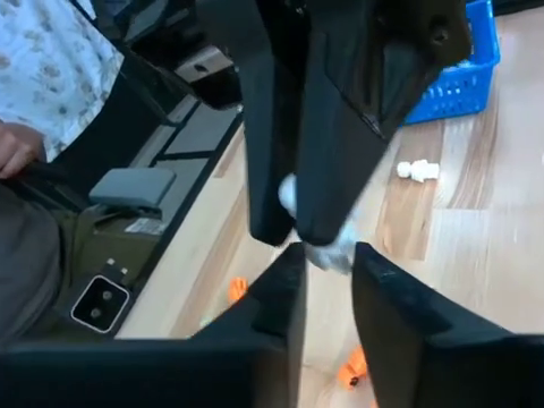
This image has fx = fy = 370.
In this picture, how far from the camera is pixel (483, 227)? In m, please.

0.259m

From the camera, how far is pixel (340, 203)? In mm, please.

92mm

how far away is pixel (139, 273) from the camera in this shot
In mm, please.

411mm

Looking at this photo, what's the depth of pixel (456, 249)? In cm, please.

25.8cm

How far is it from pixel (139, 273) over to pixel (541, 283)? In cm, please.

36.6cm

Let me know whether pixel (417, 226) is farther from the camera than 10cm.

yes

